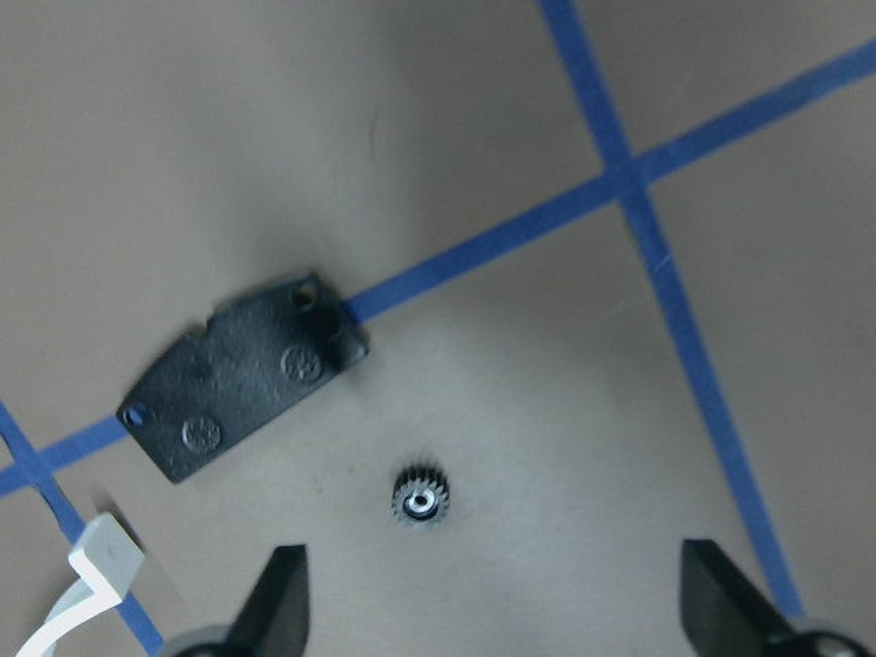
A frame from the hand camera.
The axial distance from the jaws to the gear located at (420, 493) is 8.6 cm.
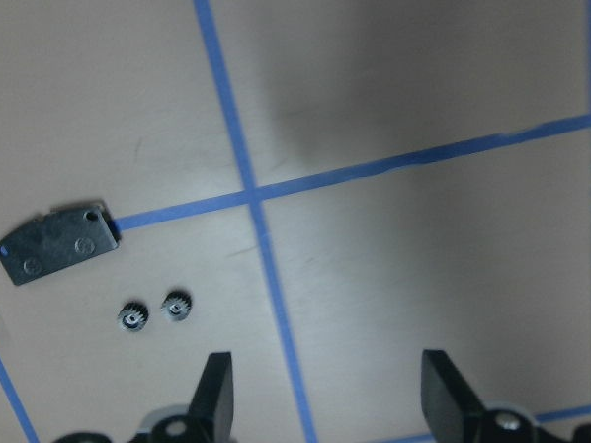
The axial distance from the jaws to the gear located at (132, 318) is 19.5 cm.
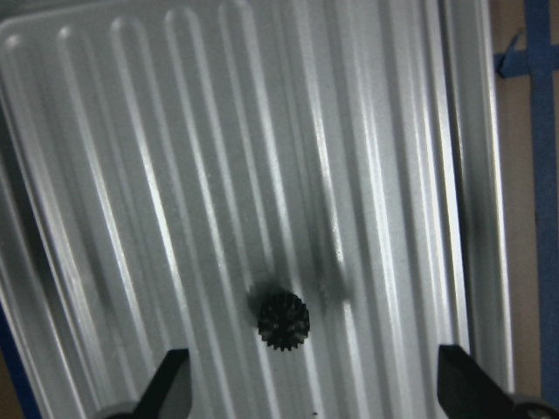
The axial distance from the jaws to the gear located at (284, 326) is 0.5 cm.
